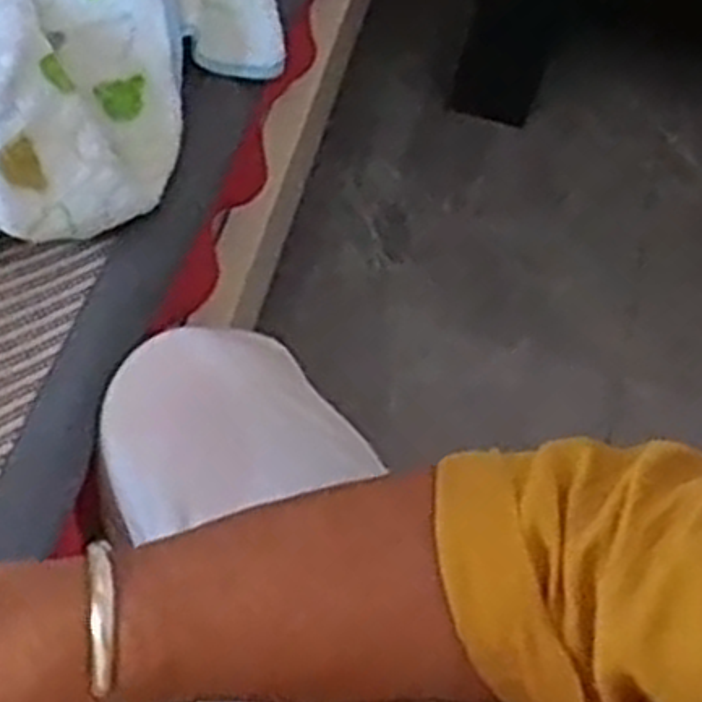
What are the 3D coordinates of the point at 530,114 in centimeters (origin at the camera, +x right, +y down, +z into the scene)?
(18.6, -24.7, 123.6)

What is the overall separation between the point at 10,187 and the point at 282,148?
30.2 centimetres

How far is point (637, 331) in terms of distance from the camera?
1.165m

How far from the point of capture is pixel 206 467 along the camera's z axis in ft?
1.845

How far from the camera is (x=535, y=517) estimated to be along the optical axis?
38.6cm

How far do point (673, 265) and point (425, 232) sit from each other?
0.231 metres

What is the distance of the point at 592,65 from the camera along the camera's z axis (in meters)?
1.210

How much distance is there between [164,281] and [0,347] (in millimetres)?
99

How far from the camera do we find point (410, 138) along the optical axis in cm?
129.1

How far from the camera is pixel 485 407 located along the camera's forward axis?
118.6 centimetres

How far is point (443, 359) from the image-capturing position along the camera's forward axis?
1178 millimetres

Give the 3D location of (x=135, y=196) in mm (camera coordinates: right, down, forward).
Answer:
(-113, -80, 607)

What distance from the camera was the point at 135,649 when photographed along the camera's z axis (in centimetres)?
37.2

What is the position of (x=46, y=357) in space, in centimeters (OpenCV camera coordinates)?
(-15.3, 0.4, 58.6)

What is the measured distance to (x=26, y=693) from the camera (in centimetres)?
35.9

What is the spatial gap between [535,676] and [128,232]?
0.329 metres
